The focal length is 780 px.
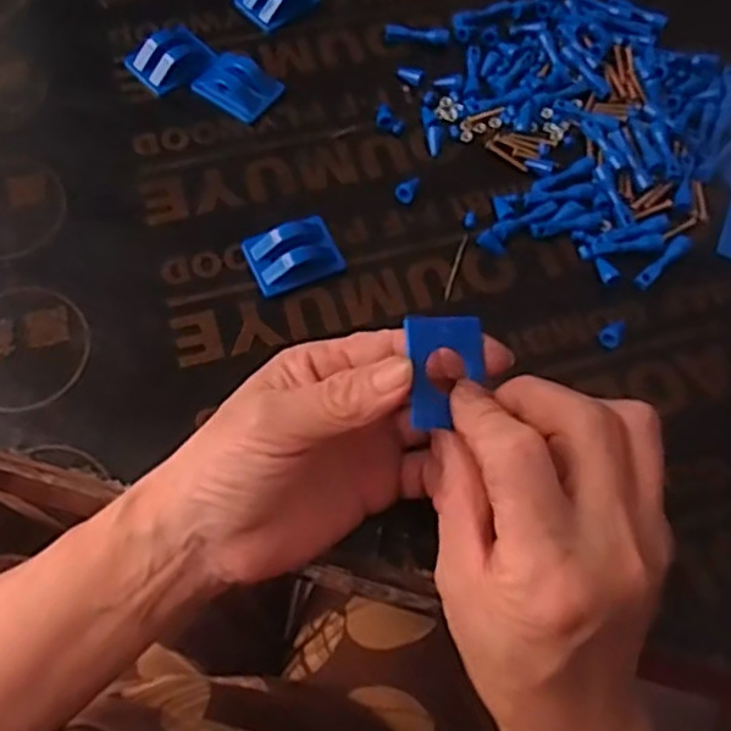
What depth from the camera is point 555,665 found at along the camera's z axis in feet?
0.850

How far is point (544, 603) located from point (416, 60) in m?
0.327

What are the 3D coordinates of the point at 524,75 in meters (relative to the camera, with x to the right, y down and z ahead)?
(0.093, -0.171, 0.452)

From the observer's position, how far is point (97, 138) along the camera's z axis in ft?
1.337

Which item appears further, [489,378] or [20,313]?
[20,313]

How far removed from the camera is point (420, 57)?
45.4 centimetres

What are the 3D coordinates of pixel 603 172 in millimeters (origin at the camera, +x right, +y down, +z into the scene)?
(129, -105, 426)

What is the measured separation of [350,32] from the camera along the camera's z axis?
456mm

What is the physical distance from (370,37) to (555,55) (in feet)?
0.364

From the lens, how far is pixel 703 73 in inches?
18.21

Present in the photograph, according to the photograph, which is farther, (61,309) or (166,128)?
(166,128)

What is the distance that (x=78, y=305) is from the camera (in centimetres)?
37.0

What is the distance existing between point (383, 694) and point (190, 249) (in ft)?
1.018

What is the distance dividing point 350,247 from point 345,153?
6.2cm

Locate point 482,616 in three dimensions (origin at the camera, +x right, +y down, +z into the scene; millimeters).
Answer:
(38, 82, 271)

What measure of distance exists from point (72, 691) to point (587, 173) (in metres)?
0.353

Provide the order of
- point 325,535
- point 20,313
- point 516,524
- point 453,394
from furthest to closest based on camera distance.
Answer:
point 20,313, point 325,535, point 453,394, point 516,524

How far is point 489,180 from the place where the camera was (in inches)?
16.69

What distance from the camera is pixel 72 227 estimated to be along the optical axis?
0.386 metres

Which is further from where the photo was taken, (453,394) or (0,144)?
(0,144)

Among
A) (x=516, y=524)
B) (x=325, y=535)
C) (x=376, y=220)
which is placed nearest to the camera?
(x=516, y=524)

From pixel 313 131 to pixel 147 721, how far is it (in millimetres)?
316

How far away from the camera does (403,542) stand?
346 millimetres
